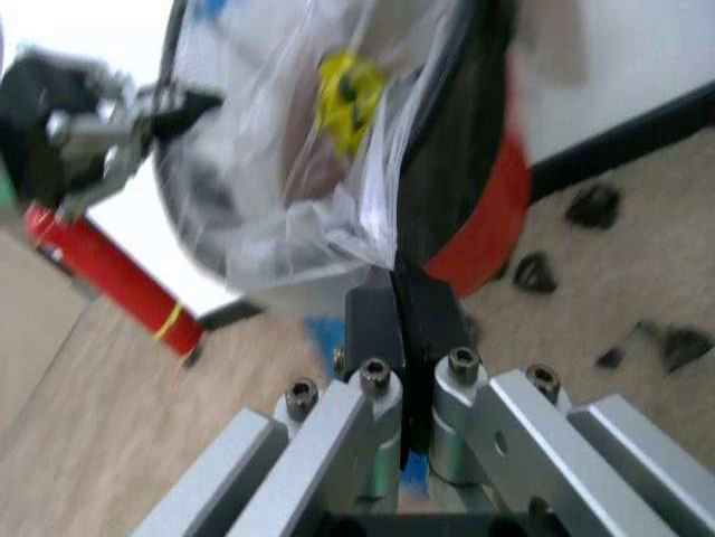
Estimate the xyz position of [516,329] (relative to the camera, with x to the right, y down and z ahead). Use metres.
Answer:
(0.217, 0.057, 0.484)

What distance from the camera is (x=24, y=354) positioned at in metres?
1.611

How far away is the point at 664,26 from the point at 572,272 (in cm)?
22.9

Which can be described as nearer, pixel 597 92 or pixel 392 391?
pixel 392 391

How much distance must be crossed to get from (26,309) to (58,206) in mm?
1947

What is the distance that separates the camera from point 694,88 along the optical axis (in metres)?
0.438

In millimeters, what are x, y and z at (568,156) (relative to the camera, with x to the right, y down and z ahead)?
(303, -123, 510)

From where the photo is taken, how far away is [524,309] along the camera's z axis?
0.491 metres

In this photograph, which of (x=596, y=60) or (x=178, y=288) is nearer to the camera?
(x=596, y=60)

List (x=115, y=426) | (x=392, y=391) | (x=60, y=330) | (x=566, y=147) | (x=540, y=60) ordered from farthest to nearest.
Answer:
(x=60, y=330), (x=115, y=426), (x=566, y=147), (x=540, y=60), (x=392, y=391)

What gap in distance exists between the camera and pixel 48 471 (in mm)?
1132

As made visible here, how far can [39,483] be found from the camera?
1.120m

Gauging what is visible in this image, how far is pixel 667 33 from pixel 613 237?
0.182 meters

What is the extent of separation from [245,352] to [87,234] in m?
0.408

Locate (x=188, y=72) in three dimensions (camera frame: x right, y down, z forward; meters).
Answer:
(-0.125, -0.113, 0.272)

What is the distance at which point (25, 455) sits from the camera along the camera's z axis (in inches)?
51.86

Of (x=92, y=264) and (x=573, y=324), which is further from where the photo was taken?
(x=92, y=264)

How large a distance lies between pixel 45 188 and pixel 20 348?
1.935 m

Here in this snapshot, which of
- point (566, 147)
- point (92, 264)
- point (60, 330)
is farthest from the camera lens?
point (60, 330)

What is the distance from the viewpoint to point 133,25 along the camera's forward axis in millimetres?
515

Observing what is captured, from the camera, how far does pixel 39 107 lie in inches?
7.46

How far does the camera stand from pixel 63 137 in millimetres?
195

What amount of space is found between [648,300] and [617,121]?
185 millimetres
